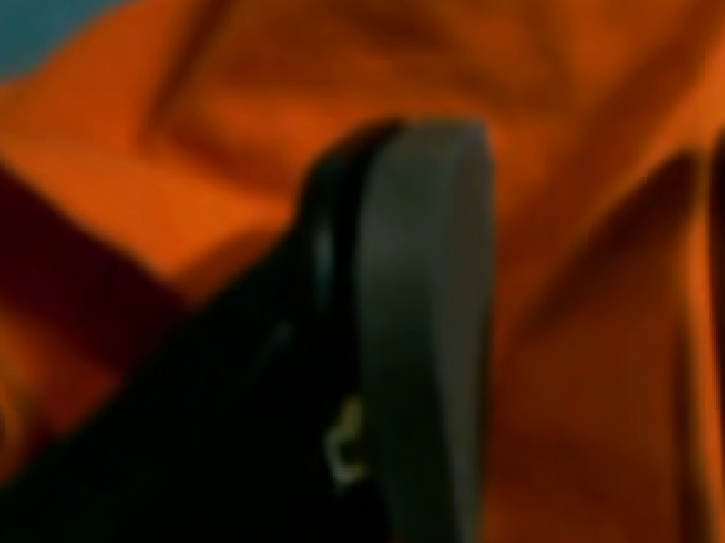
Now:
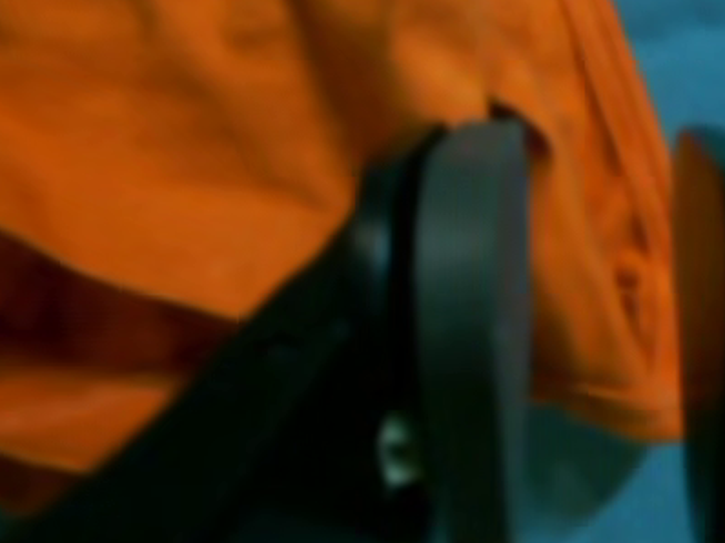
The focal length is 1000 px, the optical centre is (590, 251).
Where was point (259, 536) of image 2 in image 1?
on the gripper
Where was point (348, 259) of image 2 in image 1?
on the gripper
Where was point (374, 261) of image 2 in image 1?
on the gripper
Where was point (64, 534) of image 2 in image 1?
on the gripper
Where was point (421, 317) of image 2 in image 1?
on the gripper
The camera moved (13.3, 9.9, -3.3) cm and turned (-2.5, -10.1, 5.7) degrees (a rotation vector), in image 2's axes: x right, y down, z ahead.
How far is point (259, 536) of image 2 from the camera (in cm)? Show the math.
Match in image 1: it moves with the camera, so can't triangulate
Depth ≈ 7.0 cm
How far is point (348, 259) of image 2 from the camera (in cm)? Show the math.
Match in image 1: it moves with the camera, so can't triangulate
Depth ≈ 8.8 cm
